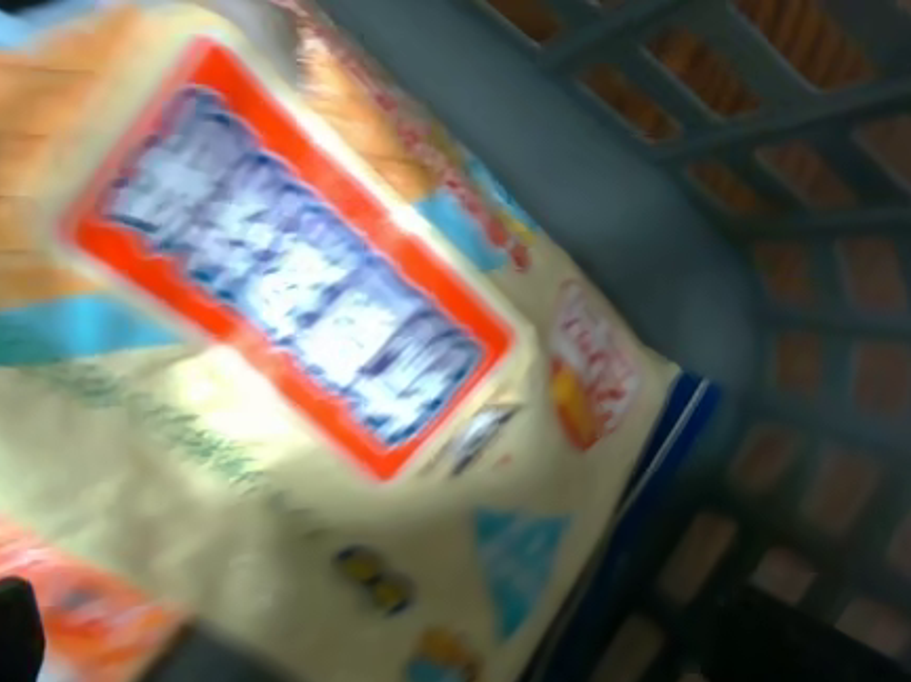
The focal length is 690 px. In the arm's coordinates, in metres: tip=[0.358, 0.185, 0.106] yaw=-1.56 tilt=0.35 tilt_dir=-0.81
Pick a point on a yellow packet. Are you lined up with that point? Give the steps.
Yellow packet: at (219, 379)
Where the gripper would land: (294, 471)
Offset right in the image ≈ -0.016 m
Offset up in the image ≈ 0.022 m
Image right, in the arm's axes = (cos(yaw), sin(yaw)) = (cos(-1.56), sin(-1.56)) = (0.011, -1.000)
Image up, in the arm's axes = (-sin(yaw), cos(yaw)) = (1.000, 0.011)
Move = offset right × image right + offset up × image up = -0.016 × (0.011, -1.000) + 0.022 × (1.000, 0.011) = (0.022, 0.016) m
Goal = tip + move = (0.358, 0.185) + (0.022, 0.016) = (0.380, 0.201) m
Distance to move = √(0.022² + 0.016²) = 0.027 m
Lined up (within 0.02 m)? 0.027 ≥ 0.02, so no
